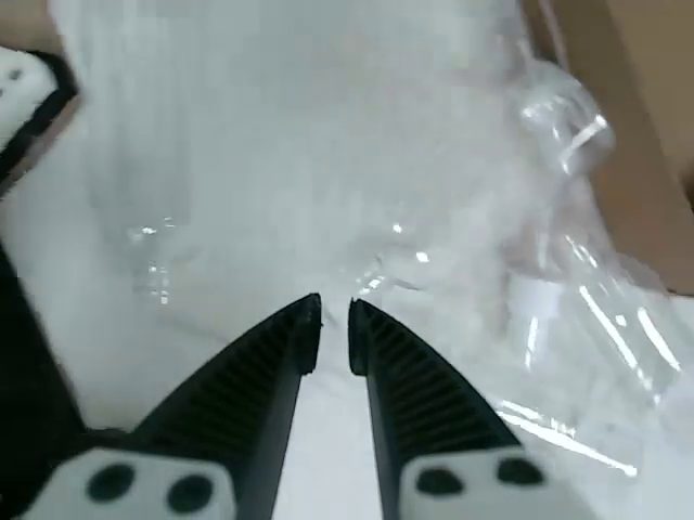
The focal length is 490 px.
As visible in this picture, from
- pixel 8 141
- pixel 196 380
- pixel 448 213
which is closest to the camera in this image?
pixel 196 380

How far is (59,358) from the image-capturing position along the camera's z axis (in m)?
0.206

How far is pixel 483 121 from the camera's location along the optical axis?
0.229 meters

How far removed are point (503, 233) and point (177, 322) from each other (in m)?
0.155

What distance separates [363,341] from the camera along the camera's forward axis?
4.90 inches

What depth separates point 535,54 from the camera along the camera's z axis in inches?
9.03

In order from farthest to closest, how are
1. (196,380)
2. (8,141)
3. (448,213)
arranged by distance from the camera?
(448,213) > (8,141) > (196,380)

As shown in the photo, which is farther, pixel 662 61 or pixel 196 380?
pixel 662 61

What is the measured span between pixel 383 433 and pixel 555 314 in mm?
173

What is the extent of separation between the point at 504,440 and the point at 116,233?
181mm

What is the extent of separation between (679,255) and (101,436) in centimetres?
26.1

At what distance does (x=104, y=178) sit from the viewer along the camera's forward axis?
0.672 feet

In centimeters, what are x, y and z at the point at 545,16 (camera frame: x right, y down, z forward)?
(8.2, -10.6, 21.3)

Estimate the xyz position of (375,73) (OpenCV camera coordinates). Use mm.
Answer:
(8, -84, 221)

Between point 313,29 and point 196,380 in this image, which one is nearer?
point 196,380

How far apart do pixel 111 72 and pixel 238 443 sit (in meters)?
0.180

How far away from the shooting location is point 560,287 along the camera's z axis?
23.8 cm

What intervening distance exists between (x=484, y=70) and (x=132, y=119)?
0.517ft

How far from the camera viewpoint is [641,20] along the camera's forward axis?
0.234 m

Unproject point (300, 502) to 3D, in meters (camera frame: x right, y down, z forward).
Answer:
(-0.026, 0.112, 0.228)

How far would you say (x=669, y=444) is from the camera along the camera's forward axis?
0.829ft

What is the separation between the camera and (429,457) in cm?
8.0

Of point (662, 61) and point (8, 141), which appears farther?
point (662, 61)
